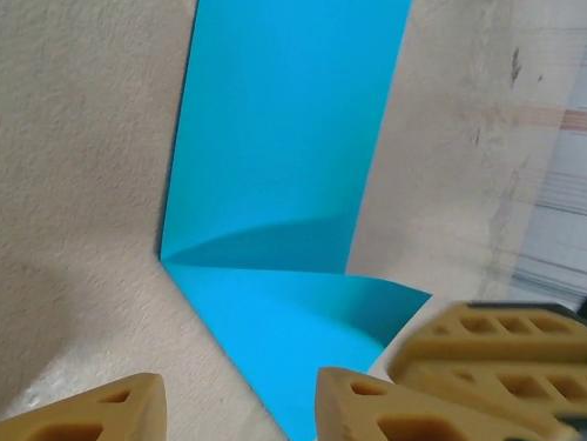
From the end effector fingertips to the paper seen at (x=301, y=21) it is 10 cm.
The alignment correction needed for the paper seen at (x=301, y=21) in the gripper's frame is 2 cm right and 7 cm up.
